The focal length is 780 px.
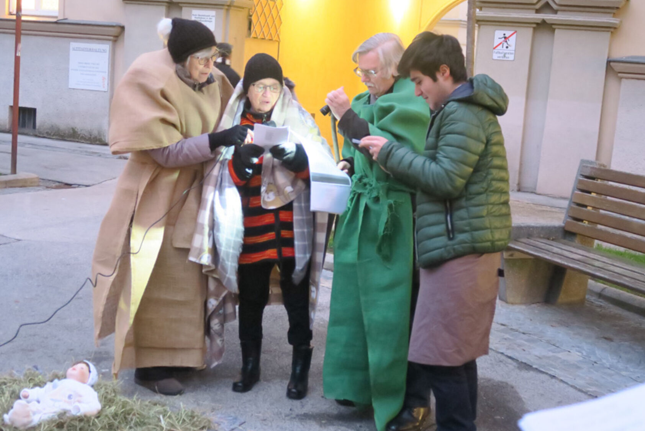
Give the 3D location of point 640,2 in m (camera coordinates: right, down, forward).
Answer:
(3.83, -2.55, 9.39)

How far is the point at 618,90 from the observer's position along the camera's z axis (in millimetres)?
9597

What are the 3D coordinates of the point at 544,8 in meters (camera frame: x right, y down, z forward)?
(2.81, -2.62, 9.87)

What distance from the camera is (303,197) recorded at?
11.9 ft

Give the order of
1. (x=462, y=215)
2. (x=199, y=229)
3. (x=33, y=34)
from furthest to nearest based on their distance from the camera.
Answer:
(x=33, y=34)
(x=199, y=229)
(x=462, y=215)

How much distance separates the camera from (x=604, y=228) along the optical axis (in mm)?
7114

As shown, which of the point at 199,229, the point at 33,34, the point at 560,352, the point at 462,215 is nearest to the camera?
the point at 462,215

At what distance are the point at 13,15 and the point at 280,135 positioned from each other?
11.2m

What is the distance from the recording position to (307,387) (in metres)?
3.83

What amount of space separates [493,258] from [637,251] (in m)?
2.64

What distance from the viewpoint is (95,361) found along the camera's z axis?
3.99m

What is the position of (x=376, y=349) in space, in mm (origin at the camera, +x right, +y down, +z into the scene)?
(235, 585, 3394)

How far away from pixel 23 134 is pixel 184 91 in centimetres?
1048

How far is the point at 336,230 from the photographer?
143 inches

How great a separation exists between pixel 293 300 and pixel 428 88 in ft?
4.20

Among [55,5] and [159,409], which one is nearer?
[159,409]

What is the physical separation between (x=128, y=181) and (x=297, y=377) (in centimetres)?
123

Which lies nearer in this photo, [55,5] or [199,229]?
[199,229]

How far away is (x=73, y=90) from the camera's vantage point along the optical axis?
492 inches

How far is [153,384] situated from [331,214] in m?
1.19

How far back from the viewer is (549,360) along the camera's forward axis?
4482mm

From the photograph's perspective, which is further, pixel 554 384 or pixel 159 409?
pixel 554 384

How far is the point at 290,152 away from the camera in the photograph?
3491 mm
